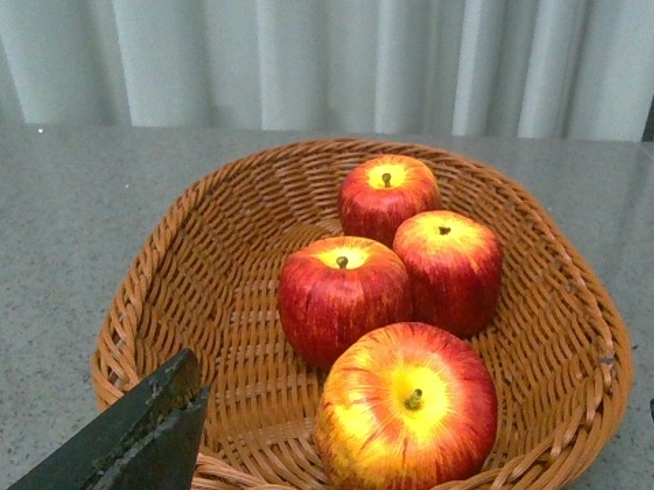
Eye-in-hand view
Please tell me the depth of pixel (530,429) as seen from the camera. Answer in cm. approx. 24.7 centimetres
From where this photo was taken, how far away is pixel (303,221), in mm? approx. 444 millimetres
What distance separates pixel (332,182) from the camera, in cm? approx. 44.7 centimetres
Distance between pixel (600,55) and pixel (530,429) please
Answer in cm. approx. 55.8 centimetres
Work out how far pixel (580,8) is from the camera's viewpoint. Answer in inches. approx. 24.0 inches
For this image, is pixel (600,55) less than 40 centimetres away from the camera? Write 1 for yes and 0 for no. 0
